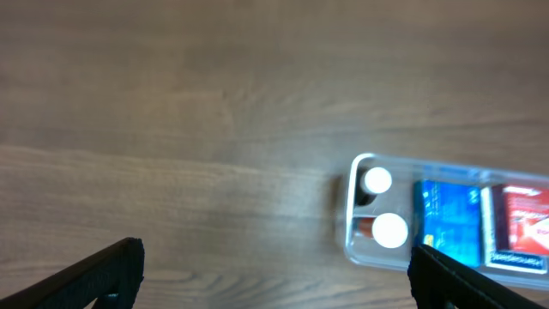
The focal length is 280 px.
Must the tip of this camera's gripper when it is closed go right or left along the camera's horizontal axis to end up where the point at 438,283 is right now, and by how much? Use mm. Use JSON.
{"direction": "right", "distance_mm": 48}

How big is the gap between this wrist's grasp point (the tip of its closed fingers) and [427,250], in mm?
49

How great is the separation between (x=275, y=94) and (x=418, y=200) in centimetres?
27.3

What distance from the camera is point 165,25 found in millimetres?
486

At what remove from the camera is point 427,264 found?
8.5cm

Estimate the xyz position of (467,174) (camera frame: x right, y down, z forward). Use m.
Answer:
(0.256, 0.026, 0.368)

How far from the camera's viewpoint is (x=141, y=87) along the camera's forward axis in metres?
0.459

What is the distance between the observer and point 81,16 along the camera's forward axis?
486 mm

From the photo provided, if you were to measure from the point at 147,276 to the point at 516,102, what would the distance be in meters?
0.657

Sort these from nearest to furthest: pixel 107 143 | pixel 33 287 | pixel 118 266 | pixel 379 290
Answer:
1. pixel 33 287
2. pixel 118 266
3. pixel 379 290
4. pixel 107 143

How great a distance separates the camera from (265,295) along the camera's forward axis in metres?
0.394

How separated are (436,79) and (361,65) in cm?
13.2

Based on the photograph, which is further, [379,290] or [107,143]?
[107,143]

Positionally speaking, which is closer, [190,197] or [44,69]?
[190,197]

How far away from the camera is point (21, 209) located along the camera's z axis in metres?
0.411

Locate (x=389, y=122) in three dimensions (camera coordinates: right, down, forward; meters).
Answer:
(0.187, -0.054, 0.459)

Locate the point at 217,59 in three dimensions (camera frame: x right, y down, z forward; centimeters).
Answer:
(-9.9, -16.3, 47.5)

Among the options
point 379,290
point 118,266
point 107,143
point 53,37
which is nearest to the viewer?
point 118,266

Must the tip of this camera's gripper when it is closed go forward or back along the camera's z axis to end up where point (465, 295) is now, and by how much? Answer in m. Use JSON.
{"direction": "back", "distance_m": 0.027}

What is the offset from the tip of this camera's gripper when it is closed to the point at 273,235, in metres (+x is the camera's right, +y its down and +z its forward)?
(-0.003, 0.085, 0.318)

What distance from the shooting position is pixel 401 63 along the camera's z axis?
484mm

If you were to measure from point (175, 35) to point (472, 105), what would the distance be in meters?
0.524

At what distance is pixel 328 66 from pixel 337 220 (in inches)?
10.11

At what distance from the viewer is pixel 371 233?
0.941ft

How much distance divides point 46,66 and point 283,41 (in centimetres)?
40.2

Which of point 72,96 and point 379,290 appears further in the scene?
point 72,96

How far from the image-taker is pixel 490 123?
464 millimetres
